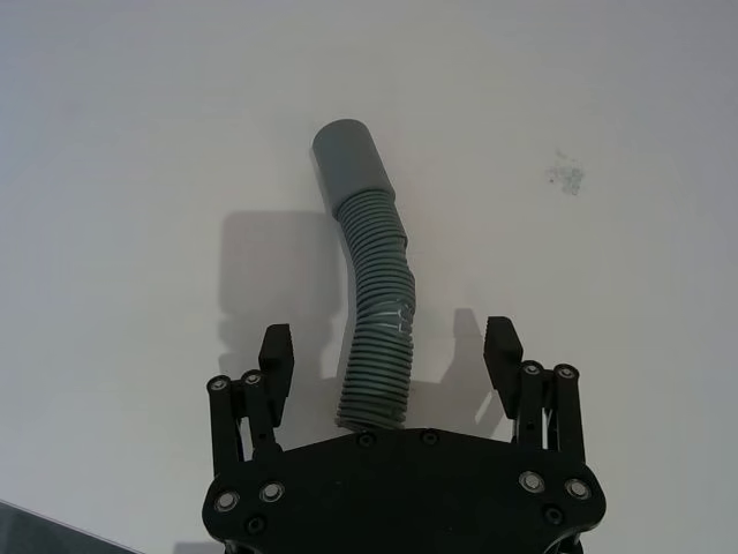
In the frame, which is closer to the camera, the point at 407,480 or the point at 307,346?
the point at 407,480

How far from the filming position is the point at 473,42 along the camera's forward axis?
237 mm

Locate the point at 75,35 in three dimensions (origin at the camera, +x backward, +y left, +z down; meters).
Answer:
(-0.242, 0.159, -0.130)

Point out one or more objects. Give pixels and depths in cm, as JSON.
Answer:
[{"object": "long hose", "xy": [381, 313], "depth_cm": 16.4}]

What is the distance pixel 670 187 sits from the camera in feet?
0.646

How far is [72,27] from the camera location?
0.244m

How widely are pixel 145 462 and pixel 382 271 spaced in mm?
118

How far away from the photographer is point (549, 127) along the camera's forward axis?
0.695ft

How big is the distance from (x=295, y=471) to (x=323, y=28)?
0.739ft

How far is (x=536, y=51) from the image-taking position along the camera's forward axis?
0.234 m

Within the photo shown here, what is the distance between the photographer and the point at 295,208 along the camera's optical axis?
199 millimetres

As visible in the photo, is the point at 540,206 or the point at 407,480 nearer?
the point at 407,480

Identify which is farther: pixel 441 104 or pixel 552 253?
pixel 441 104

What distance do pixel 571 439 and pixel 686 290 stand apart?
103 mm

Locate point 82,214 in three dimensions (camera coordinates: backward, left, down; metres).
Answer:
(-0.198, 0.127, -0.027)

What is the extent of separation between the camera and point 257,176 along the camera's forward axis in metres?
0.203

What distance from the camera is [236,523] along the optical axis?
95 millimetres

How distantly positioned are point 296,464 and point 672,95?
24.0cm
